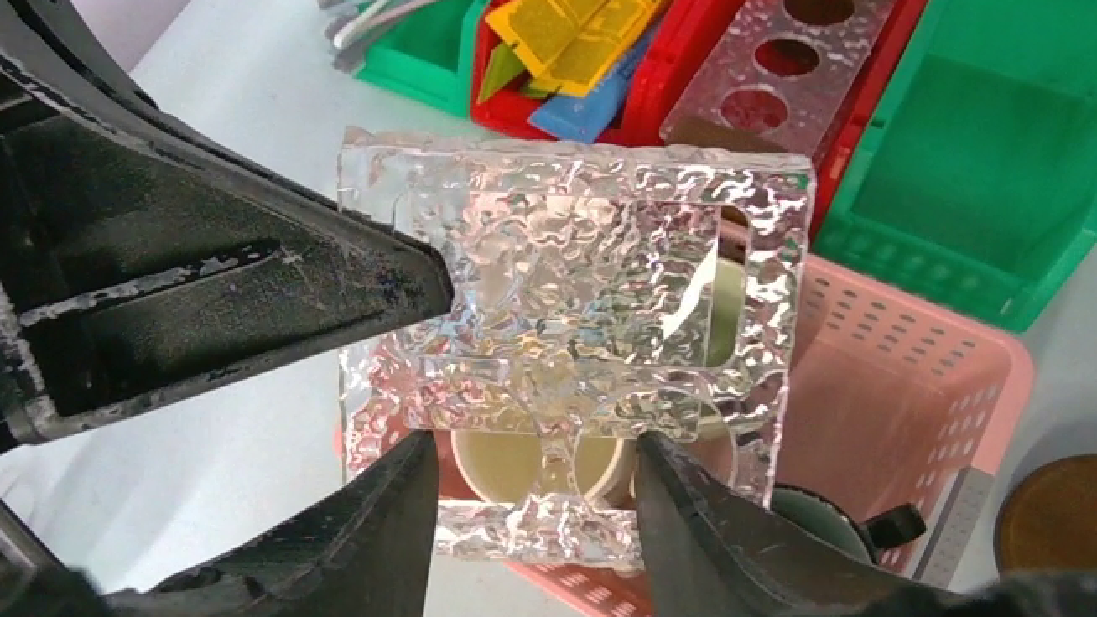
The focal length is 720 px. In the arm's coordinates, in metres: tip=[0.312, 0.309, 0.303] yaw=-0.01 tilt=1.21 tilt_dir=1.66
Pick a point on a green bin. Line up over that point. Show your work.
Green bin: pixel (982, 181)
Going straight down, the gripper lands at: (548, 454)
Gap right in the image ≈ 0.205 m
Gap up in the image ≈ 0.204 m
Image right, in the arm's axes = (cos(yaw), sin(yaw)) = (cos(-0.01), sin(-0.01)) = (1.000, -0.010)
Image up, in the arm's axes = (-sin(yaw), cos(yaw)) = (0.010, 1.000)
Move = gap right · image right + gap up · image up = 0.205 · (1.000, -0.010) + 0.204 · (0.010, 1.000) = (0.207, 0.202) m
Goal = tip + move = (0.312, 0.309) + (0.207, 0.202) = (0.519, 0.511) m
Distance to move = √(0.207² + 0.202²) = 0.289 m
Lined up before moving (within 0.02 m)? 0.289 ≥ 0.02, so no
